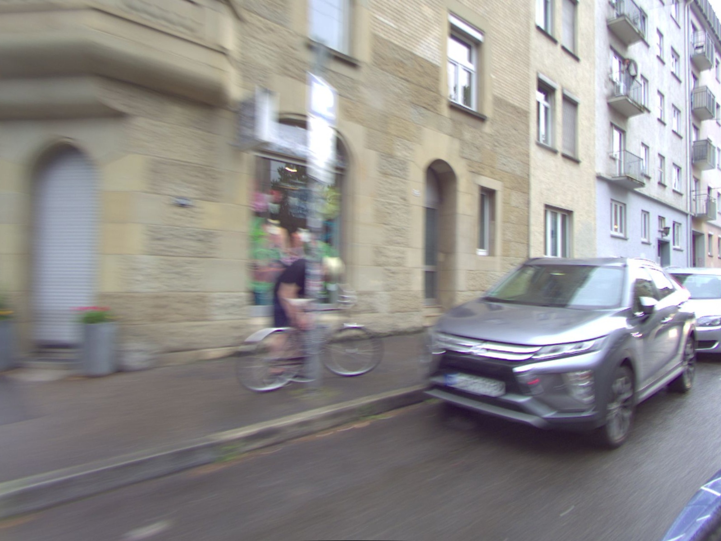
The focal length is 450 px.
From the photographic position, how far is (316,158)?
15.3 feet

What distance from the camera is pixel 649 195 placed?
1873 cm

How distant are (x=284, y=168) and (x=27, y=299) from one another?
676cm

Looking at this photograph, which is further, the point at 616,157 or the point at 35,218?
the point at 616,157

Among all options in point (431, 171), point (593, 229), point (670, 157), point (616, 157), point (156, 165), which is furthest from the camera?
point (670, 157)

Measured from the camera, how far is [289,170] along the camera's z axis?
38.2ft

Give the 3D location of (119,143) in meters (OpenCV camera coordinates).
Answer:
(-3.03, -1.54, 5.59)

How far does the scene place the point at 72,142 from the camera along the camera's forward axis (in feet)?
18.6

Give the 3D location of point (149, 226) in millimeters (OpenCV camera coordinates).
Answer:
(-2703, -539, 5706)

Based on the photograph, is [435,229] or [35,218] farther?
[435,229]

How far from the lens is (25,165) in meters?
5.72

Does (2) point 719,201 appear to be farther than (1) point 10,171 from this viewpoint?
Yes

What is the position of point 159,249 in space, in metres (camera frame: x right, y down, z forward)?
(-2.61, -0.27, 5.78)

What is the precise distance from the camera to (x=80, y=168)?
5905 millimetres

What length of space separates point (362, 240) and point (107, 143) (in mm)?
4231

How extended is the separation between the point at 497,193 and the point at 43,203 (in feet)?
30.5

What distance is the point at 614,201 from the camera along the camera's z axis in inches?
633

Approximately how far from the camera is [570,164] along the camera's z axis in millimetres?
13796

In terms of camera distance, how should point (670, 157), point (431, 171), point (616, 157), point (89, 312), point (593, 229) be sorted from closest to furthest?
point (89, 312) → point (431, 171) → point (593, 229) → point (616, 157) → point (670, 157)

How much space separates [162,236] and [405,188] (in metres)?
4.76

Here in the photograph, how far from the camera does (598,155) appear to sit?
601 inches

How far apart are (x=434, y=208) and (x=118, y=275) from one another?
23.1 ft

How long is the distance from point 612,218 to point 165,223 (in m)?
15.4
